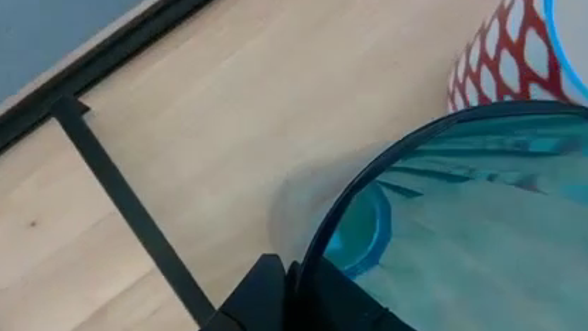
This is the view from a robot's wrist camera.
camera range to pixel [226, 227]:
0.246 m.
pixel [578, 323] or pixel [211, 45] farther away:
Pixel [211, 45].
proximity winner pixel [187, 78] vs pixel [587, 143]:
Pixel [587, 143].
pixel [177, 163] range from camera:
0.248 m.
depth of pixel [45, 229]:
0.373 m.
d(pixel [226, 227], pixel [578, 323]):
0.162 m.
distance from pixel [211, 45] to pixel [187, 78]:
0.023 m.
